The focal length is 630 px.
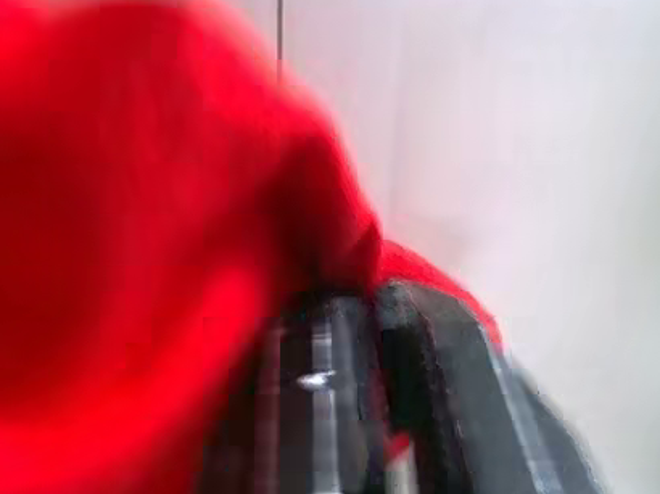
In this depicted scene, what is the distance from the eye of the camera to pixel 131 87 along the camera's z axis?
2.58 inches

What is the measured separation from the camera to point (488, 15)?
0.133m

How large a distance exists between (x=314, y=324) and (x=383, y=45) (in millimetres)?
63

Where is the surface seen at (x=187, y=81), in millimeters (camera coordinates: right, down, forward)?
(-16, -18, 67)

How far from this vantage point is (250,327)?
77mm

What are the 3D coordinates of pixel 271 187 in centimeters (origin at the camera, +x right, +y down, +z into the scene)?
(-0.7, -0.7, 7.6)

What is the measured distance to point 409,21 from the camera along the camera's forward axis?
117mm

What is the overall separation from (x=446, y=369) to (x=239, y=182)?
0.031 m

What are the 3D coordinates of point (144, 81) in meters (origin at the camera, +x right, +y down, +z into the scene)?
(-0.020, -0.018, 0.066)

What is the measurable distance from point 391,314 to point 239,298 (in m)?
0.019

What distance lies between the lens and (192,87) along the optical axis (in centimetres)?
6.8

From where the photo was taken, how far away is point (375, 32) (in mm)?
111

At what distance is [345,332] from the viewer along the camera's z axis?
7.2 centimetres

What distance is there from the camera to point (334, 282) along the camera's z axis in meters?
0.083

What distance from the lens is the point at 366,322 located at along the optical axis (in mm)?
76

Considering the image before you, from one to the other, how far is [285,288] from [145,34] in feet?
0.114
